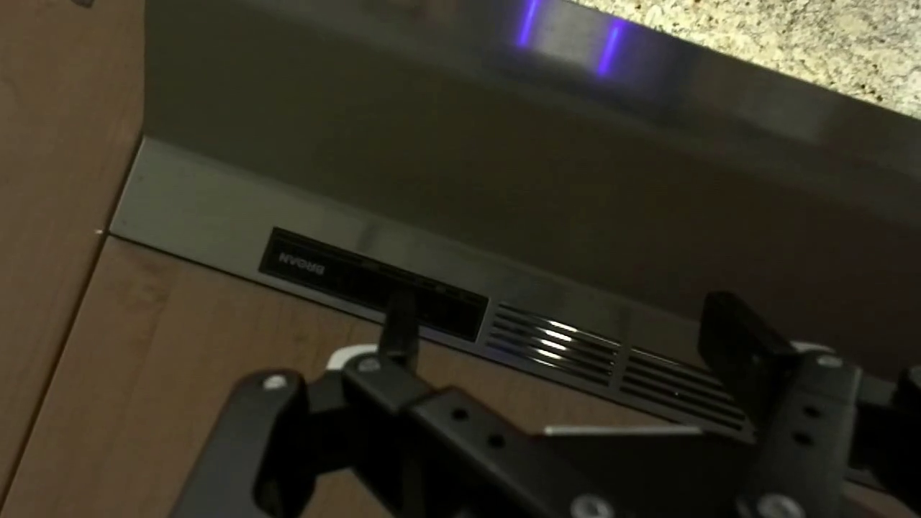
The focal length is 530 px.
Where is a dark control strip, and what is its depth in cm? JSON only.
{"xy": [346, 273], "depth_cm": 33.8}
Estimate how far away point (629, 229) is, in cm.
28.6
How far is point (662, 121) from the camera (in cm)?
22.5
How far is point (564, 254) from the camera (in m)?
0.325
